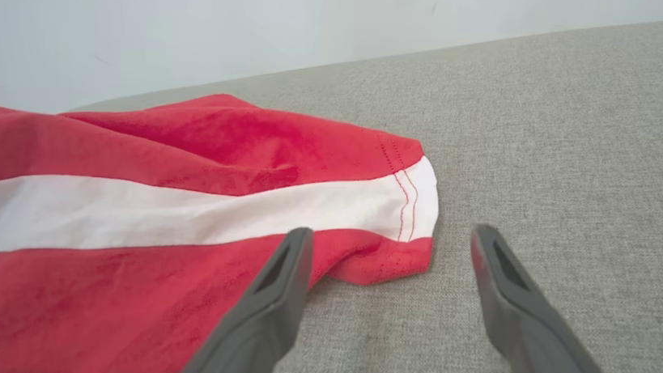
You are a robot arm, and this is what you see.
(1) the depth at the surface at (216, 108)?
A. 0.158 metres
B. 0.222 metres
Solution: B. 0.222 metres
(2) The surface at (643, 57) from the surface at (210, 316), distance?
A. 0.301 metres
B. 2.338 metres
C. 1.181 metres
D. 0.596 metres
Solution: A. 0.301 metres
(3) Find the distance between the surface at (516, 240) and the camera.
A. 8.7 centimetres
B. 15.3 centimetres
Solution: B. 15.3 centimetres
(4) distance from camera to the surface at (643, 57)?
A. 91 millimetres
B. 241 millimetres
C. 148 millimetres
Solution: B. 241 millimetres
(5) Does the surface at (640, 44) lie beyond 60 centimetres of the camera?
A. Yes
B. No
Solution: B. No
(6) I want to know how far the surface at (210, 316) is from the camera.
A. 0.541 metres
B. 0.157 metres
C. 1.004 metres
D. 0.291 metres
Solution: B. 0.157 metres
